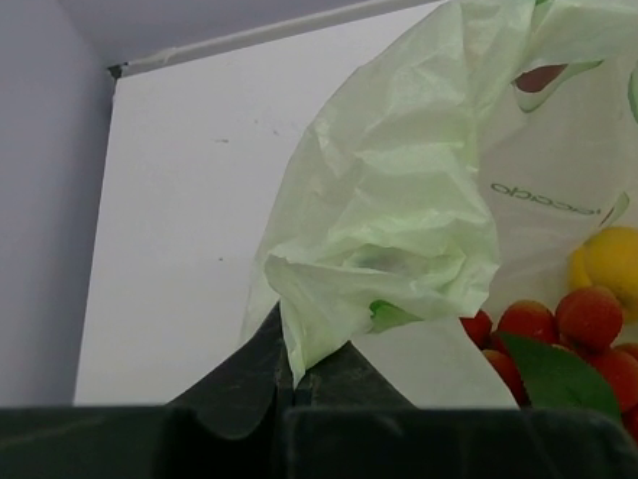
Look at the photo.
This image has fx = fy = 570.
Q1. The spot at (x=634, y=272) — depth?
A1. Maybe 13.7 inches.

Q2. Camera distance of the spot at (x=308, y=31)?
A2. Somewhere near 25.0 inches.

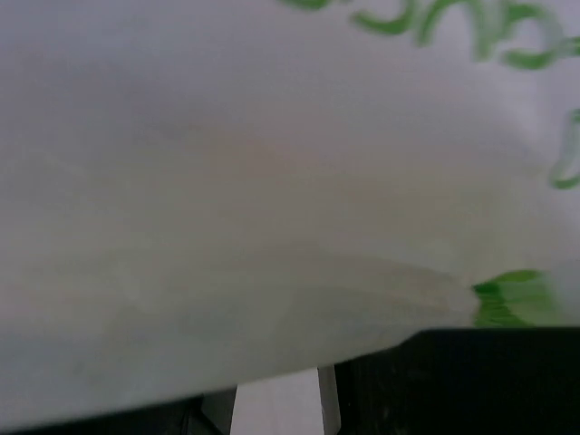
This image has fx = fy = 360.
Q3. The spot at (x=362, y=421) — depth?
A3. Maybe 2.3 inches.

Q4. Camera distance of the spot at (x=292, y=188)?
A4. Somewhere near 7.2 inches.

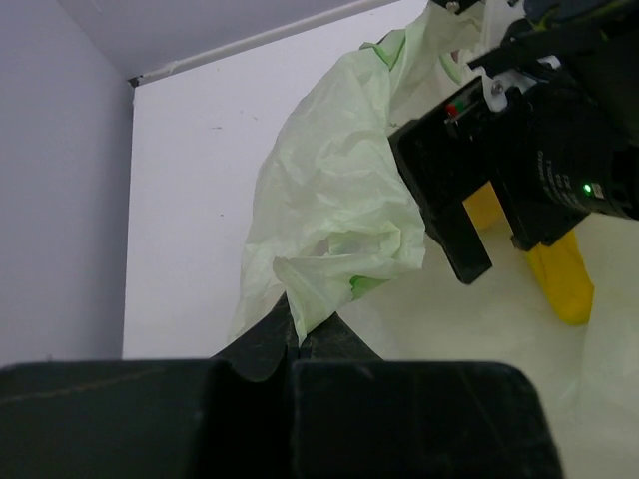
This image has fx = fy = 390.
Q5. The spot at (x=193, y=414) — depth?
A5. Maybe 1.2 inches.

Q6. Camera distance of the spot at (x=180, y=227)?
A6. Somewhere near 18.4 inches.

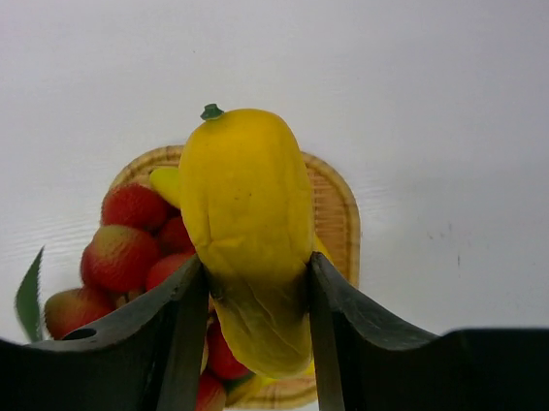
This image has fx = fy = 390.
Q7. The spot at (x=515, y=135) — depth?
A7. Maybe 12.7 inches.

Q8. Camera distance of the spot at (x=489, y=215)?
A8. Somewhere near 12.4 inches.

